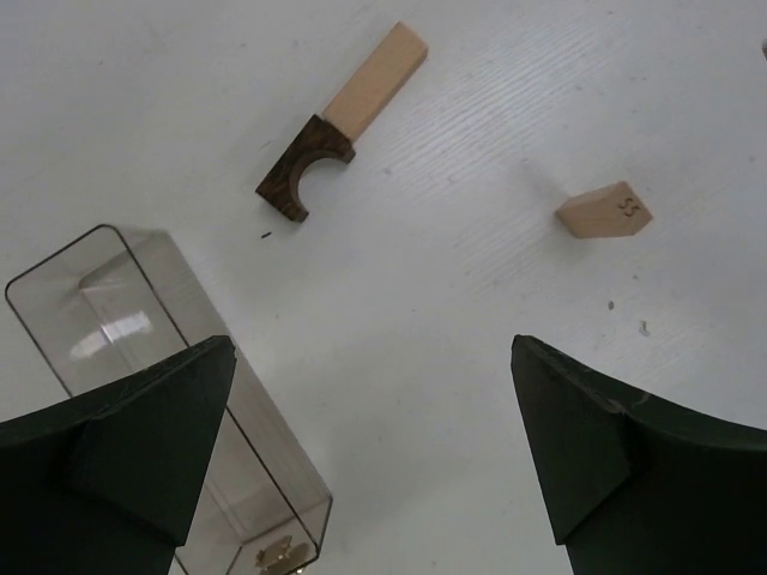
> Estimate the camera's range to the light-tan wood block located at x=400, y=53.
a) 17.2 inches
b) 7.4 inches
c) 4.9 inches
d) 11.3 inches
d
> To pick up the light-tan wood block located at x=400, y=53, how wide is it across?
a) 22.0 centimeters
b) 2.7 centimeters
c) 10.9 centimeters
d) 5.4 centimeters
b
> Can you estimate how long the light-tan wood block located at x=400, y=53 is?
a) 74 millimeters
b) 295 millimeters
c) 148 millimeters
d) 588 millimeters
a
